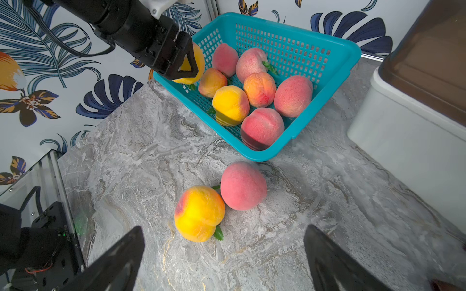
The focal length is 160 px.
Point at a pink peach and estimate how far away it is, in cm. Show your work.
Position in the image: (243, 184)
Endpoints: (223, 198), (261, 173)
Apparent size = √((261 - 223)² + (198 - 173)²) = 45 px
Real size ≈ 7.2 cm
Distance = focal length · real size / apparent size = 160 · 7.2 / 45 = 25.6 cm
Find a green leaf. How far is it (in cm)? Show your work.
Position in the image: (266, 64)
Endpoints: (263, 61), (277, 75)
Apparent size = √((277 - 263)² + (75 - 61)²) = 20 px
Real size ≈ 4.7 cm
Distance = focal length · real size / apparent size = 160 · 4.7 / 20 = 37.6 cm
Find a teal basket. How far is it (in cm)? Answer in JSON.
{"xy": [313, 55], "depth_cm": 32.4}
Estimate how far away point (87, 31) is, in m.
0.447
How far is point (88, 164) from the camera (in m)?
0.449
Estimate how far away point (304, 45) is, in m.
0.328
